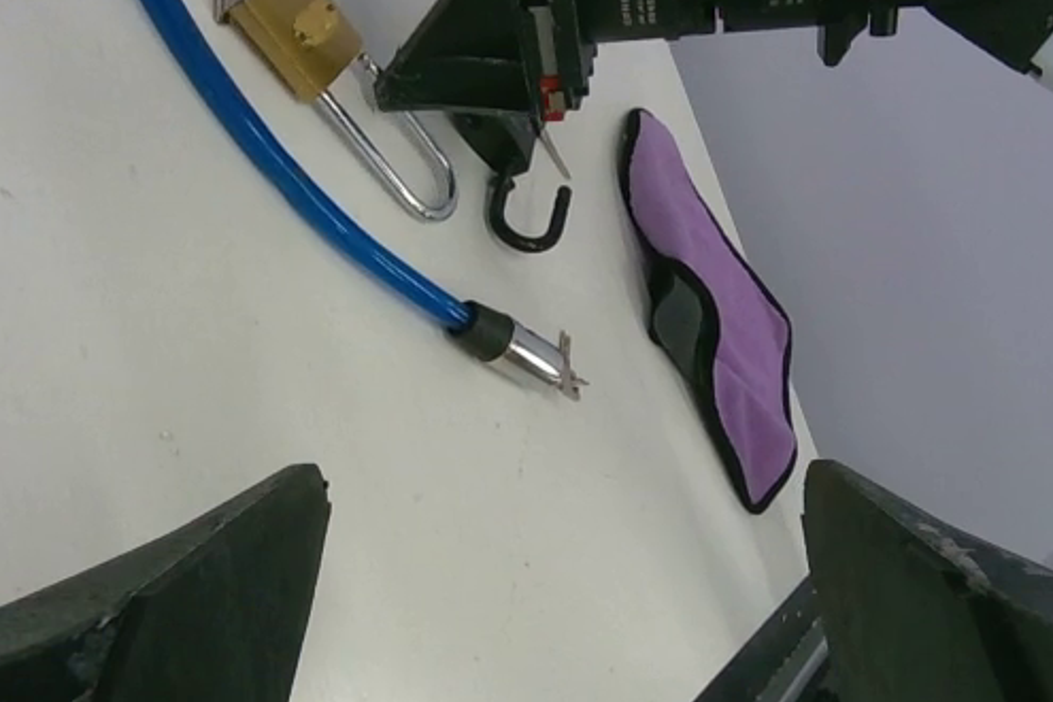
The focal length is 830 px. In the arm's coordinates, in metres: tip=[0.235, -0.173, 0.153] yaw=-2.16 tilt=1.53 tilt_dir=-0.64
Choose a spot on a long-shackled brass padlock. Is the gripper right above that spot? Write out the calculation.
Long-shackled brass padlock: pixel (286, 11)
Going straight down, the gripper lands at: (129, 640)
Error right in the image: about -0.026 m, ignoring height (the point only appears right of the landing spot because of the viewpoint)
Error up in the image: about 0.242 m
Image right, in the arm's axes = (cos(yaw), sin(yaw)) = (cos(-2.16), sin(-2.16)) = (-0.556, -0.831)
Image up, in the arm's axes = (-sin(yaw), cos(yaw)) = (0.831, -0.556)
Move = error right * image right + error up * image up = -0.026 * (-0.556, -0.831) + 0.242 * (0.831, -0.556) = (0.216, -0.113) m
New position = tip + move = (0.235, -0.173) + (0.216, -0.113) = (0.451, -0.286) m
Distance to move = sqrt(0.216^2 + (-0.113)^2) = 0.244 m
Lined up (within 0.02 m)? 0.244 >= 0.02, so no
